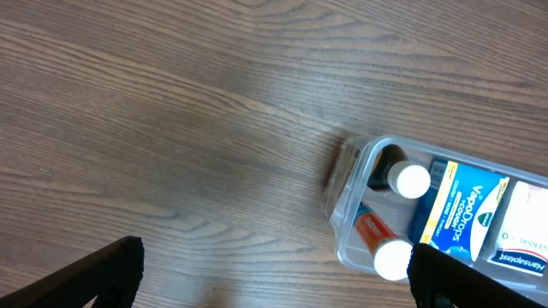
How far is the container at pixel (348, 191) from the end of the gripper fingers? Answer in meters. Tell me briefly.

Close to 0.186m.

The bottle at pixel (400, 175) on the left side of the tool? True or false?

false

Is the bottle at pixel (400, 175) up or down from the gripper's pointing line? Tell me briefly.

You'd move down.

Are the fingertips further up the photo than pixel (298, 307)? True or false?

True.

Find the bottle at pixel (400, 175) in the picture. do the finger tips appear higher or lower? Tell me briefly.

The finger tips are lower in the picture.

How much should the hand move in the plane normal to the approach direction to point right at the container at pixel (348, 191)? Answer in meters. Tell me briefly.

Move the gripper 0.071m right and 0.077m down.

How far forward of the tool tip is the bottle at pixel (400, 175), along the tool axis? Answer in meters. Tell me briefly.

About 0.133m along the axis.

